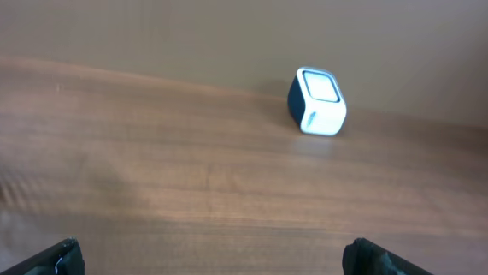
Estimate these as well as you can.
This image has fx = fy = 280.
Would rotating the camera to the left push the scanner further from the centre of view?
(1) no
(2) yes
2
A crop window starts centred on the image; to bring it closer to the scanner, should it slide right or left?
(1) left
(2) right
2
